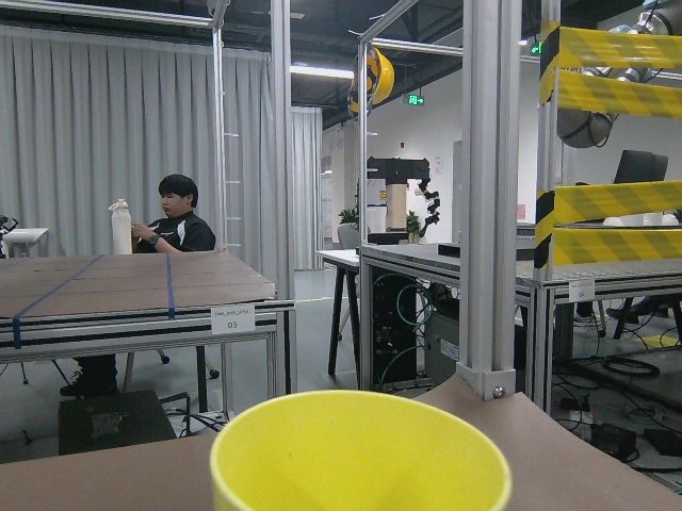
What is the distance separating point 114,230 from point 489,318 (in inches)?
94.63

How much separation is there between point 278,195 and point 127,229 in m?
1.752

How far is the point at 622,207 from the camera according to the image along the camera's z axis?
1.267 meters

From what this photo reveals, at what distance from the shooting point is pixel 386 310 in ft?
7.714

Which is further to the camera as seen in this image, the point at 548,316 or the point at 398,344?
the point at 398,344

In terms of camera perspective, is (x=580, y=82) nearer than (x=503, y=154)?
No

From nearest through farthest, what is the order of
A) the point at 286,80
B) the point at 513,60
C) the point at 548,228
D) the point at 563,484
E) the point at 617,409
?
the point at 563,484
the point at 513,60
the point at 286,80
the point at 548,228
the point at 617,409

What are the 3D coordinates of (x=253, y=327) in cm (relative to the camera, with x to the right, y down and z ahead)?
(-16.8, 13.3, 94.4)

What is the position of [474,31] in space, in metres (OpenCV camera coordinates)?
(0.097, -0.165, 0.359)

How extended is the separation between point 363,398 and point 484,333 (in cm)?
16.2

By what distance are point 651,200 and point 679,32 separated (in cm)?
57.3

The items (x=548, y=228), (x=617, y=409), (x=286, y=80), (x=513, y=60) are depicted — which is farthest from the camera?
(x=617, y=409)

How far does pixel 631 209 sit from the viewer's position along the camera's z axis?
1.277m

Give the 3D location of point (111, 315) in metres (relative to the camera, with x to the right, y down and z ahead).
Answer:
(-0.403, 0.102, 0.868)

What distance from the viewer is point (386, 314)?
2353 mm

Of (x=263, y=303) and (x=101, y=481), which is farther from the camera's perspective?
(x=263, y=303)

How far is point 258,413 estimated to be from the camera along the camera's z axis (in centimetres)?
21.6

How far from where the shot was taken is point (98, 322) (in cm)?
85.9

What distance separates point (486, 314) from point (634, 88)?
118.2cm

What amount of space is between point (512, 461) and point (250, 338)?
0.714 m

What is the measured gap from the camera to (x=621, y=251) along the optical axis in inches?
50.31

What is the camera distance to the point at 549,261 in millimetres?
1178

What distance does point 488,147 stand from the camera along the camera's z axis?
1.178 feet
